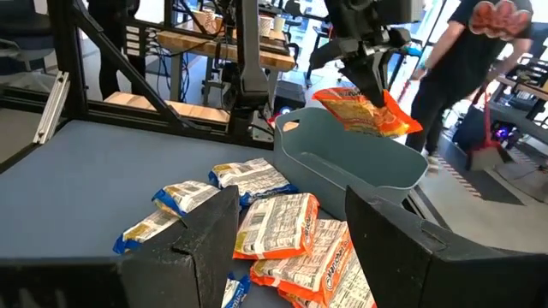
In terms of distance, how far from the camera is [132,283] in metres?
0.038

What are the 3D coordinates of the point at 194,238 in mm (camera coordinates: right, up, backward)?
(-18, -20, -65)

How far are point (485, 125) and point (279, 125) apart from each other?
126.13 inches

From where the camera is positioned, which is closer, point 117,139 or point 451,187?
point 117,139

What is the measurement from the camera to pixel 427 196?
2252mm

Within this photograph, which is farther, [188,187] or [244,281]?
[188,187]

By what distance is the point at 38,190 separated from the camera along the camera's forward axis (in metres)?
0.421

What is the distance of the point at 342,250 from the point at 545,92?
3493 mm

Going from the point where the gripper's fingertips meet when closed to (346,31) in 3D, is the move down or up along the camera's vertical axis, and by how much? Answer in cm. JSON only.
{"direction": "up", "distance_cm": 17.8}

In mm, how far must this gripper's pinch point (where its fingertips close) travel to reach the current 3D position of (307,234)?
268

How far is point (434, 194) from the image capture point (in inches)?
90.49

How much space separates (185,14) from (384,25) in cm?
170.6

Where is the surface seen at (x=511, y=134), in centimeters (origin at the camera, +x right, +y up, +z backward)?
(261.1, 18.6, -298.5)

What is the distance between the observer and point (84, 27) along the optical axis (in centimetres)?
54.5

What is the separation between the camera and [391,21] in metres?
0.340

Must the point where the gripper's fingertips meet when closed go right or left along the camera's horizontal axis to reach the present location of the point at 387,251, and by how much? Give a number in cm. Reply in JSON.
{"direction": "right", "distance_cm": 2.1}

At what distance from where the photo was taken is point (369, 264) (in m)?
0.087

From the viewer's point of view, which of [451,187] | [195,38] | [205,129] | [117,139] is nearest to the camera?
[117,139]

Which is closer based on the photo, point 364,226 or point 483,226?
point 364,226

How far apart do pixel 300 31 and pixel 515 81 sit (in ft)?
8.578

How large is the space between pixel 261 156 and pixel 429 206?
6.518 ft

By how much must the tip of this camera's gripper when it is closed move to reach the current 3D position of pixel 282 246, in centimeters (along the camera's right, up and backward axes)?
(0.3, -9.9, -23.6)

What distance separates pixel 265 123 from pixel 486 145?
319.4 centimetres

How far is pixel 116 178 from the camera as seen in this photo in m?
0.480

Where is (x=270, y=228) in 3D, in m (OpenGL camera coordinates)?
(-0.002, -0.103, -0.376)

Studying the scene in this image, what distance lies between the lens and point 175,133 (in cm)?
64.4

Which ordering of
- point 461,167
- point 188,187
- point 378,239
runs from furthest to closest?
point 461,167
point 188,187
point 378,239
